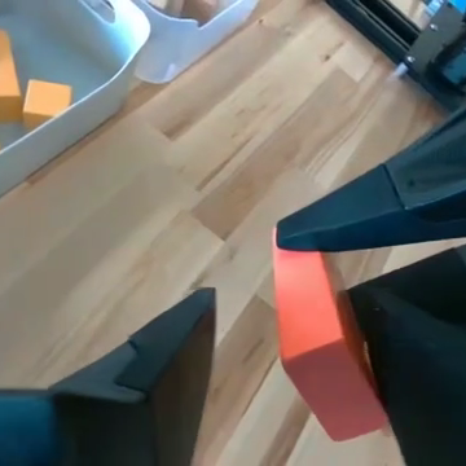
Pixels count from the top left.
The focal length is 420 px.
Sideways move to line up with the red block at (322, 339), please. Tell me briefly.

From here, 0.004 metres right.

